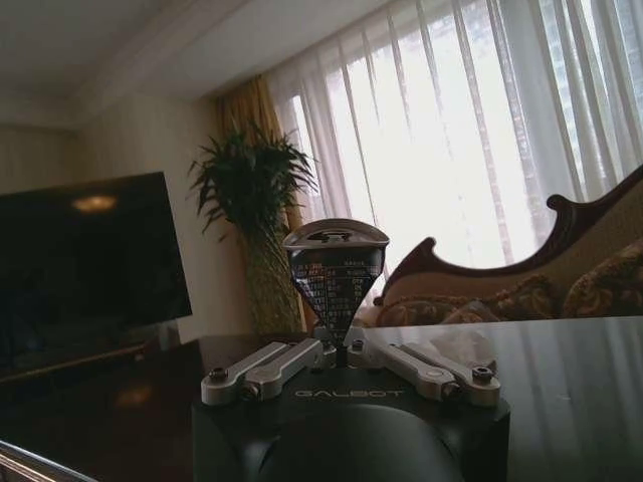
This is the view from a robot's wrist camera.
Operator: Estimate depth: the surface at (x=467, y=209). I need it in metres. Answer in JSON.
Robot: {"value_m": 2.28}
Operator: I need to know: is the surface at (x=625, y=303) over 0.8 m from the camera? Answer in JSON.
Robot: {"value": true}
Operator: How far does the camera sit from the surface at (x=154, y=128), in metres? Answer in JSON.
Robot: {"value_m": 2.69}
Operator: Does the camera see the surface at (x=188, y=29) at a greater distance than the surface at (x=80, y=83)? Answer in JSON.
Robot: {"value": false}
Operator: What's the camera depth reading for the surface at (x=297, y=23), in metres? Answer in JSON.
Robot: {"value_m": 2.29}
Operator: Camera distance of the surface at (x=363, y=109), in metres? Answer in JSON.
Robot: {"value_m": 2.59}
